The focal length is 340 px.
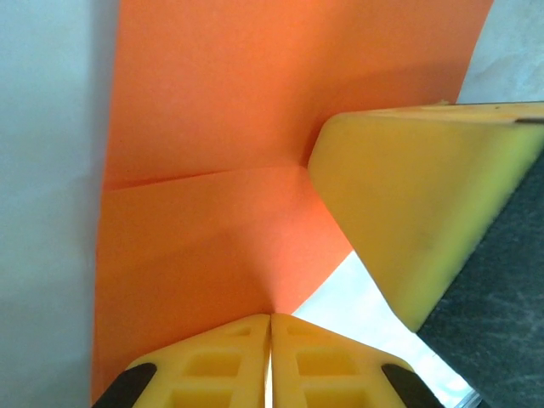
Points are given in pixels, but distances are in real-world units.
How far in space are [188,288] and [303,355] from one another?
28mm

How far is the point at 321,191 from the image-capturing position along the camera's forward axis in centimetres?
7.1

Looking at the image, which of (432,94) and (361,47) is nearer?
(361,47)

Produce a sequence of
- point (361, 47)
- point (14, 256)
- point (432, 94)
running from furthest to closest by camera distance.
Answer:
point (432, 94) → point (361, 47) → point (14, 256)

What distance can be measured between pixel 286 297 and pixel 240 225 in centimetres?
3.0

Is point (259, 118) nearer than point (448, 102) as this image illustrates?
Yes

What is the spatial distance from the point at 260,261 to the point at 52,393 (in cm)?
4.9

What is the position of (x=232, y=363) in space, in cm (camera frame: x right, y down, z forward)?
(-0.7, 3.3, 7.0)

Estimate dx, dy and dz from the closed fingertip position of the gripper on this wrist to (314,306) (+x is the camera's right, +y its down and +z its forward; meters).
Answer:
(0.014, -0.004, 0.008)

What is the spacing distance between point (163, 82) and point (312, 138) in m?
0.04

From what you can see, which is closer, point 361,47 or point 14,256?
point 14,256

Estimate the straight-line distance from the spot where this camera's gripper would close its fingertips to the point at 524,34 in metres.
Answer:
0.12

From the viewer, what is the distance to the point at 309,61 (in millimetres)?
67

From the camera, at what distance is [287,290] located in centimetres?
9.1

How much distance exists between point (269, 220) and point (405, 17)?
0.06m

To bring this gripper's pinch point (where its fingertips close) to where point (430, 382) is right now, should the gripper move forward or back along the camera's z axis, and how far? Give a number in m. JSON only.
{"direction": "forward", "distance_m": 0.100}

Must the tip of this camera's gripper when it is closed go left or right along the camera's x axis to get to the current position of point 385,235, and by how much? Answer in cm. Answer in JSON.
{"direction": "right", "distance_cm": 1.8}

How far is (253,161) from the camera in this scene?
6.9 cm

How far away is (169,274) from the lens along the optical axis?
68 mm

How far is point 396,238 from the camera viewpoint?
0.168 ft

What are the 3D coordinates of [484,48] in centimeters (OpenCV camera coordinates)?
(6.5, -4.7, 9.9)

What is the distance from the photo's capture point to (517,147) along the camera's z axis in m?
0.04

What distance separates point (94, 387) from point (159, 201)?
4.3cm

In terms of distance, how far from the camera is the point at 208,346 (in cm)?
7.1

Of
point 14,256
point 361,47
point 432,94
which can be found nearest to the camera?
point 14,256

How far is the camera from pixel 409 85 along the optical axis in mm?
87

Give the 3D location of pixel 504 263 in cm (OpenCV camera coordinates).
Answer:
(2.8, 0.7, 3.9)
